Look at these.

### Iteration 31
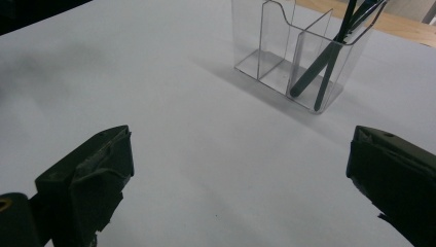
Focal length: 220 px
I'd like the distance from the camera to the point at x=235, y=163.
214 millimetres

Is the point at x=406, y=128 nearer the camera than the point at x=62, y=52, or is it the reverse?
the point at x=406, y=128

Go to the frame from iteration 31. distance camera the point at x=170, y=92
281 millimetres

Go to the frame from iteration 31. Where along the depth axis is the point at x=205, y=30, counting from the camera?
361 millimetres


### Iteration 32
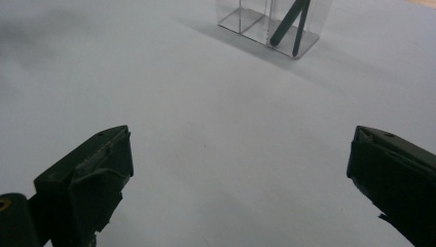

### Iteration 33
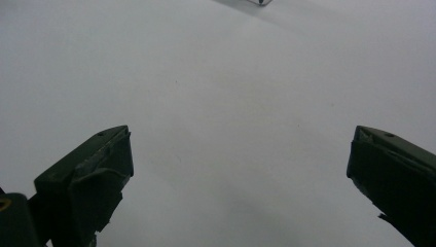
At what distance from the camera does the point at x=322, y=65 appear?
222 millimetres

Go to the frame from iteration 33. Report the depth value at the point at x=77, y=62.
234 millimetres

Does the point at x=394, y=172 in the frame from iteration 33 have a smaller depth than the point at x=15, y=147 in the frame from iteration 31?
yes

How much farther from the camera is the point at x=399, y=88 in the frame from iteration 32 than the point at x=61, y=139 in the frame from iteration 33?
37 millimetres

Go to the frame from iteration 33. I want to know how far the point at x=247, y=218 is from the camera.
153 millimetres

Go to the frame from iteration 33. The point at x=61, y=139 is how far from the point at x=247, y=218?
165 millimetres

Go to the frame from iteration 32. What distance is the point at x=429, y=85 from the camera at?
225 millimetres

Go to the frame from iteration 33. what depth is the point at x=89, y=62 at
233 millimetres

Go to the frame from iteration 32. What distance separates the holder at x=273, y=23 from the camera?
243 millimetres

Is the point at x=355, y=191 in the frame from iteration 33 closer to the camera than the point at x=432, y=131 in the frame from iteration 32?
yes

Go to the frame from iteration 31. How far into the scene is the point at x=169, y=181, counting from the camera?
208 millimetres

